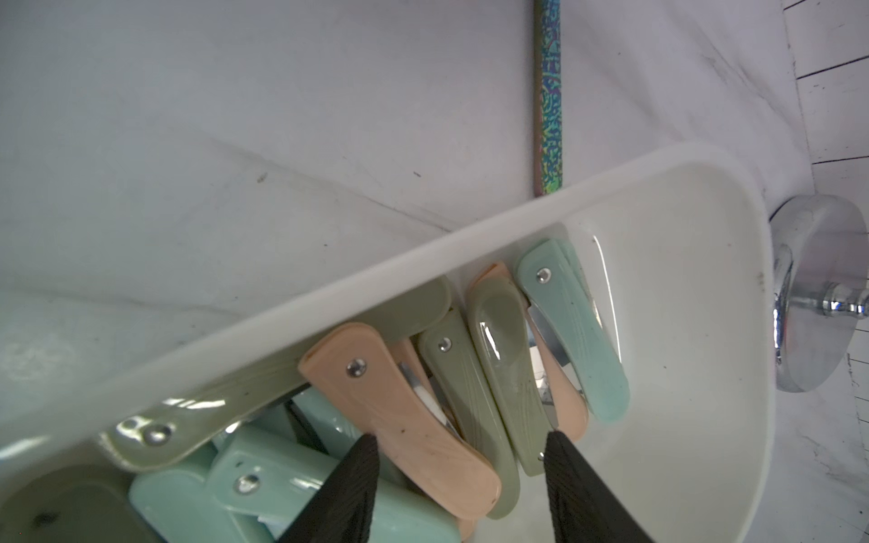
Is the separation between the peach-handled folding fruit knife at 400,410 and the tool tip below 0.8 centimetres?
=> no
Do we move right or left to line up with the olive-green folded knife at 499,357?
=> right
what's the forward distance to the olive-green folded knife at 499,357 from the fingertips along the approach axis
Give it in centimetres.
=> 3.4 centimetres
